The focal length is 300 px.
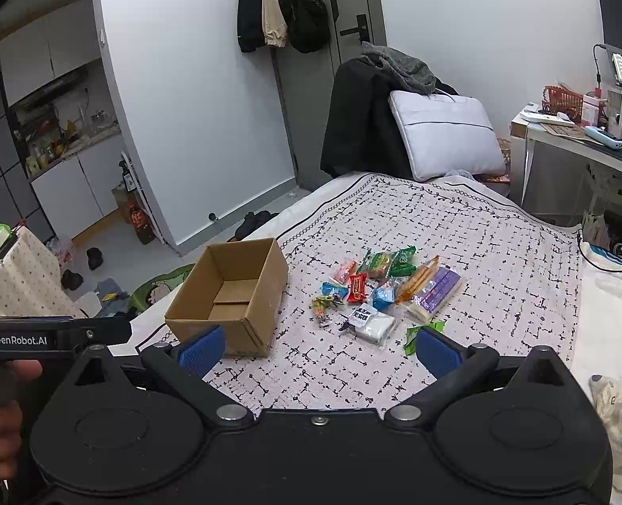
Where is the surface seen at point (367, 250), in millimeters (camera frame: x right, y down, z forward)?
(111, -4, 577)

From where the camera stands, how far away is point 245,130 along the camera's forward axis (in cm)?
152.5

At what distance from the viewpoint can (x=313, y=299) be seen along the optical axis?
0.485 metres

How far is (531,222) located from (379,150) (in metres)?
0.449

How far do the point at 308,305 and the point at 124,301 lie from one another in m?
1.224

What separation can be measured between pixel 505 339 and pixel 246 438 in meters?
0.427

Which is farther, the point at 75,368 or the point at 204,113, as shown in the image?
the point at 204,113

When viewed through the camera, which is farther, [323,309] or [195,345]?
[323,309]

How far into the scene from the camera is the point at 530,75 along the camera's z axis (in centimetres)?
62.6

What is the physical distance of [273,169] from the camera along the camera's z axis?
1.756 meters

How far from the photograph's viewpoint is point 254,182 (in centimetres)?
169.9

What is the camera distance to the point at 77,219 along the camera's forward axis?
74.68 inches

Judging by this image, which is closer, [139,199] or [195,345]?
[195,345]

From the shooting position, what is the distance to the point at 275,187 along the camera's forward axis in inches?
71.14

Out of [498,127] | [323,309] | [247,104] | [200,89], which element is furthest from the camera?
[247,104]

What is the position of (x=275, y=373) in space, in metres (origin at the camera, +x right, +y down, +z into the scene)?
(-0.051, 0.174, 0.399)

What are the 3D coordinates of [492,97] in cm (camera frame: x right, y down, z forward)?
(63.0, -54.7, 78.6)

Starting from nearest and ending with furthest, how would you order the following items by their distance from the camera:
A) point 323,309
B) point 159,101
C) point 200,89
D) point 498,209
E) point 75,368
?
point 75,368
point 323,309
point 498,209
point 159,101
point 200,89

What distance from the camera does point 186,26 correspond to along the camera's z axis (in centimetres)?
103.9

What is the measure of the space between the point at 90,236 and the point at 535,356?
271.1cm

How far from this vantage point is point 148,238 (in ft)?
5.484

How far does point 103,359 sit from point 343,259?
0.519m

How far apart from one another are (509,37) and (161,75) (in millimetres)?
1441
